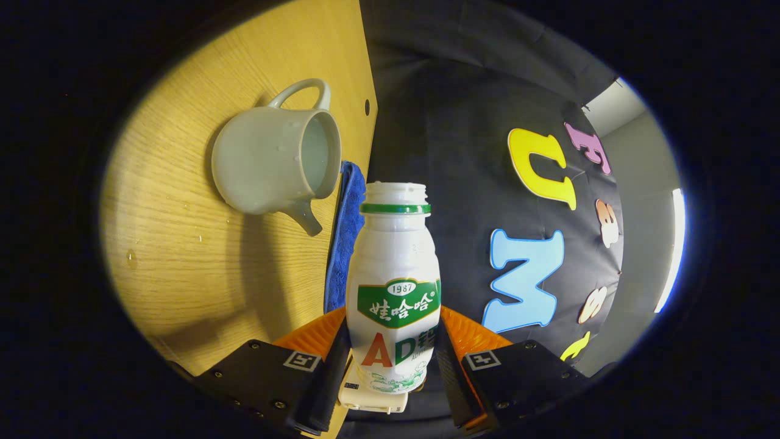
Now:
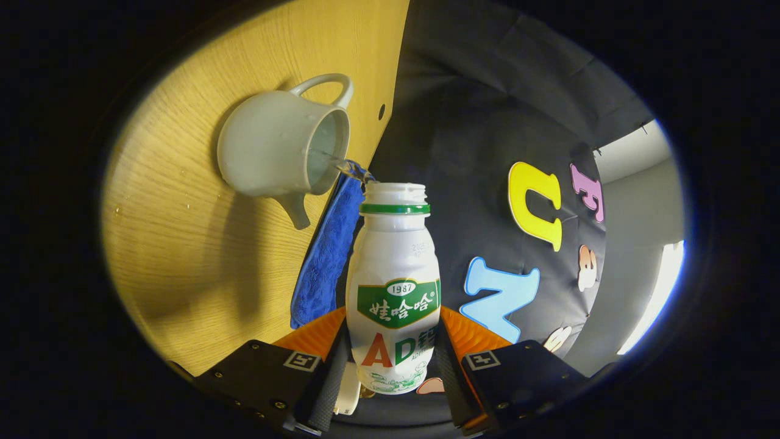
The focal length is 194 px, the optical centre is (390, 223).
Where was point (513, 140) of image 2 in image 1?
[502, 110]
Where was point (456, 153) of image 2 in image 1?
[450, 132]
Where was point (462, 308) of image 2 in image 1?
[492, 284]
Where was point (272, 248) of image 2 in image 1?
[293, 260]
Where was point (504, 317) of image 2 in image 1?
[537, 286]
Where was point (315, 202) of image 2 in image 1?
[323, 207]
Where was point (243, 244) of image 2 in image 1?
[262, 262]
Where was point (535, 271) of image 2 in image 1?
[557, 233]
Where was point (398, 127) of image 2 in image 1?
[388, 118]
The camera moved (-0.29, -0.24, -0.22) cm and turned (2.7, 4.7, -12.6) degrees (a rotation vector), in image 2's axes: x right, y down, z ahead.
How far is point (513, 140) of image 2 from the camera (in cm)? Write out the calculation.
In image 1: (502, 110)
Lens distortion: too large to triangulate
Estimated depth ≈ 56.4 cm
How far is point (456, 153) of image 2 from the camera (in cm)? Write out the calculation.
In image 1: (450, 132)
Lens distortion: too large to triangulate
Estimated depth ≈ 57.3 cm
